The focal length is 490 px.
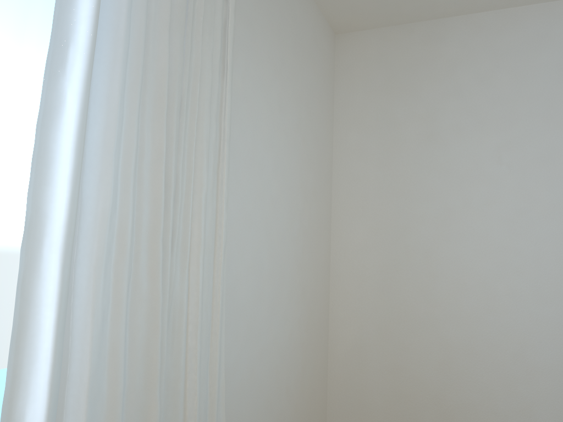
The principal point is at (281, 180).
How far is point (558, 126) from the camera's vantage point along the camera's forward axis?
2.55 metres

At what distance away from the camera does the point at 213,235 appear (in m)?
1.54

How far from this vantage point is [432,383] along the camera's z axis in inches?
101

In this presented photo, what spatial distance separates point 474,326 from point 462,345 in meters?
0.12

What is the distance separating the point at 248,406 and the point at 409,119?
5.93 feet

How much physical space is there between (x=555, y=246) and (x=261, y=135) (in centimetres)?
161

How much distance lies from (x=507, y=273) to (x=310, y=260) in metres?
1.01

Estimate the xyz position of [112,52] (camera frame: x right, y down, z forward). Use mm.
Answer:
(-392, -297, 1129)

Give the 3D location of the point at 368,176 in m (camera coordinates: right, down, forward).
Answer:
(0.52, -0.02, 2.89)

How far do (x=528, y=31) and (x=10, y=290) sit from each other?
2761mm

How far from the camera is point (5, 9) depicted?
107 cm

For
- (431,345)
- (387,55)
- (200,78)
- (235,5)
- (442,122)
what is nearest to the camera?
(200,78)

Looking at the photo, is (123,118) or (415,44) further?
(415,44)

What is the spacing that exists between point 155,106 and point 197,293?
1.75ft

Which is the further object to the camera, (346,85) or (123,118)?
(346,85)

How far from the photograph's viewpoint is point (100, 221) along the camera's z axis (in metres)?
1.05

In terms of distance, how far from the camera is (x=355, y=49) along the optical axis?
3072 millimetres

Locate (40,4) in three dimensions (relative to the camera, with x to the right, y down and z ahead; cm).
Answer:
(-57, -42, 115)

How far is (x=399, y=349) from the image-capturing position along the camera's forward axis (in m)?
2.65

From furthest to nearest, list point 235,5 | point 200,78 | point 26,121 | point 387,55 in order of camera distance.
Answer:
point 387,55 → point 235,5 → point 200,78 → point 26,121

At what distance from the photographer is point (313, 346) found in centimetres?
256

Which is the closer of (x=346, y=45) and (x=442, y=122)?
(x=442, y=122)

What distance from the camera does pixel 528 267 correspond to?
2.48 meters
